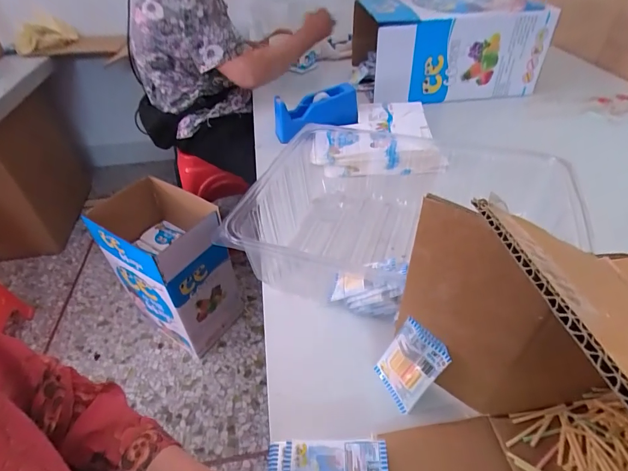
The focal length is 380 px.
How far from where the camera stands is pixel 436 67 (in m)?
1.016

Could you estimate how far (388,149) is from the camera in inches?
29.82

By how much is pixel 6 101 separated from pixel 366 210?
1.372 metres

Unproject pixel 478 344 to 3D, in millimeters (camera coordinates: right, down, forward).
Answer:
(162, 108, 373)

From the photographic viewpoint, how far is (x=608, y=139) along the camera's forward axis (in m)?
0.995

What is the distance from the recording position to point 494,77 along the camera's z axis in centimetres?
103.6

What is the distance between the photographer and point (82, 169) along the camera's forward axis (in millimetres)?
1628

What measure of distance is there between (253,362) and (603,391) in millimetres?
954

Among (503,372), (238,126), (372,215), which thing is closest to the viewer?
(503,372)

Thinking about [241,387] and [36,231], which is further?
[36,231]

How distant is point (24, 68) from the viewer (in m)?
1.358

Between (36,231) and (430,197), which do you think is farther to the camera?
(36,231)

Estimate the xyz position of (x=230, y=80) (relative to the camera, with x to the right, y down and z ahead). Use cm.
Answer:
(-20.7, -38.4, 93.2)

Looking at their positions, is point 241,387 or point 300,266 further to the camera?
point 241,387

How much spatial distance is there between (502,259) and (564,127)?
0.896 metres

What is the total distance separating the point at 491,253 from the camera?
306mm

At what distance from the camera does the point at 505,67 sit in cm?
102.4

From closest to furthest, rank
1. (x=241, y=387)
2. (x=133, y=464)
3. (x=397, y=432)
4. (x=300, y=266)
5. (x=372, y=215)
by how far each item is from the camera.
1. (x=133, y=464)
2. (x=397, y=432)
3. (x=300, y=266)
4. (x=372, y=215)
5. (x=241, y=387)

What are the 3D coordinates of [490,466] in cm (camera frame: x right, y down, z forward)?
(18.1, 23.6, 38.5)

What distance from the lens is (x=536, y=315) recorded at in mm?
307

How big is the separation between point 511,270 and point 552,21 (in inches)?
38.77

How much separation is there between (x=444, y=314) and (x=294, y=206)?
347 millimetres

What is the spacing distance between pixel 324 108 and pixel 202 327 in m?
0.760
